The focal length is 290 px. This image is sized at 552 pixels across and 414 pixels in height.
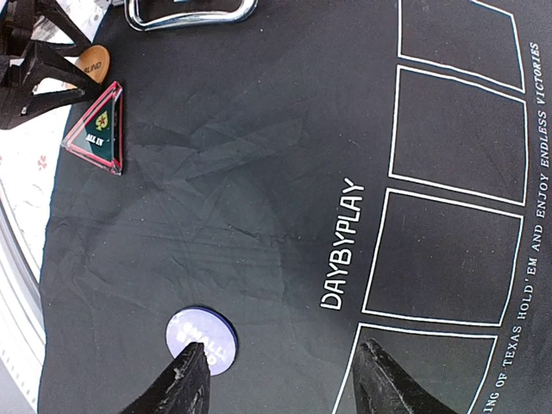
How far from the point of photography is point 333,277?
0.156 m

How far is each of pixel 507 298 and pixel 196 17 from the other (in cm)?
27.4

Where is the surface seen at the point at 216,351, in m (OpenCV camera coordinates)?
(-0.037, 0.089, 0.163)

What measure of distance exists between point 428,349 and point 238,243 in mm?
130

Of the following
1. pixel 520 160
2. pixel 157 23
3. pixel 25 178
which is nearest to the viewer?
pixel 520 160

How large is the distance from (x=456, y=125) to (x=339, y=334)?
14.0cm

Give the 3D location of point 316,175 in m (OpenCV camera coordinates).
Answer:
(0.021, -0.016, 0.160)

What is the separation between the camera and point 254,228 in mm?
164

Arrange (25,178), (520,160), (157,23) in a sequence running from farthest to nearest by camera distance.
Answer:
(25,178) > (157,23) > (520,160)

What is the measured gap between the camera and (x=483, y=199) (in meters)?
0.143

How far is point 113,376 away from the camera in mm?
176

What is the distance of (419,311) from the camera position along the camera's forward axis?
0.482ft

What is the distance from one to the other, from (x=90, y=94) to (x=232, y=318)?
191 mm

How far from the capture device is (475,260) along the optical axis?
0.143 meters

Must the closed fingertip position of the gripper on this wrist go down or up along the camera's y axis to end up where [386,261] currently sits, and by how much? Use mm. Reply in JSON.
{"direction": "up", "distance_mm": 21}

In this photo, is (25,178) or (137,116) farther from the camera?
(25,178)

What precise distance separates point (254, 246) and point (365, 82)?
4.54 inches

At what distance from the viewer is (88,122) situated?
0.600 feet

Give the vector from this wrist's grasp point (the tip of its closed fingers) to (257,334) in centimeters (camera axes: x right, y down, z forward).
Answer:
(-1.3, 2.3, 6.8)

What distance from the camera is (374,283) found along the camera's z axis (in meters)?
0.152

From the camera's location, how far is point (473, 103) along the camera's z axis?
14.6cm

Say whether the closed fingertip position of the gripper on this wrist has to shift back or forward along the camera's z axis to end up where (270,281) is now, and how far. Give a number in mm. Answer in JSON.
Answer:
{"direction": "forward", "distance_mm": 68}

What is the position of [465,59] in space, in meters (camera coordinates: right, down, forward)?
(0.121, -0.094, 0.147)

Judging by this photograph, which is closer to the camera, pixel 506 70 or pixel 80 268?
pixel 506 70

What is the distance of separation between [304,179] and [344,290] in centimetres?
6.5

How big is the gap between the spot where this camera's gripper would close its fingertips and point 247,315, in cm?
7.3
